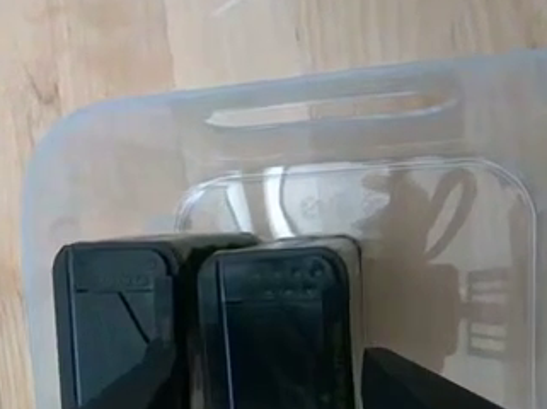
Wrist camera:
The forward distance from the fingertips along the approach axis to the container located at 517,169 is 77 mm.
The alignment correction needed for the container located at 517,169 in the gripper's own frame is 83 mm to the right and 31 mm up.
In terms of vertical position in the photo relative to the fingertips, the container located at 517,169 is further up.
